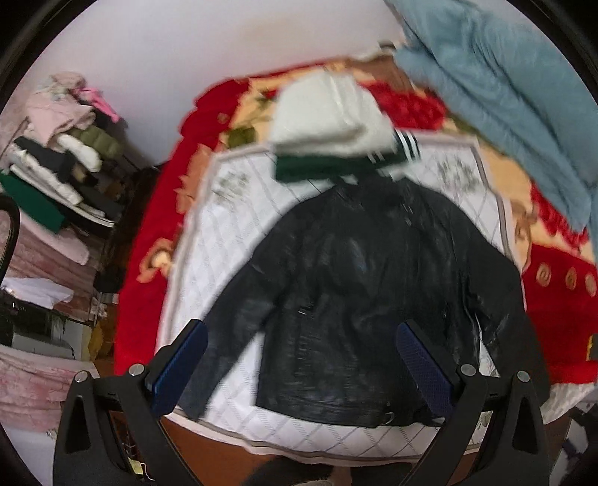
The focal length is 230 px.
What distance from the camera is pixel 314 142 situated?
16.56 inches

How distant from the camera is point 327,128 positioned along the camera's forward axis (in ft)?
1.29

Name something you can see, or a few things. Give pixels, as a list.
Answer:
- light blue garment [504, 94]
- black leather jacket [366, 299]
- white quilted mat [232, 232]
- red patterned blanket [553, 299]

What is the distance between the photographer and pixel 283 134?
1.384 ft

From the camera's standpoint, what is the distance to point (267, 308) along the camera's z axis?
37.2cm

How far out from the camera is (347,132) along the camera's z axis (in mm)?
390

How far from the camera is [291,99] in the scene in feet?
1.41

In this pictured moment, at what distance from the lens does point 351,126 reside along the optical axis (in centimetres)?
38.2

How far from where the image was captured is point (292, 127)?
0.41 m
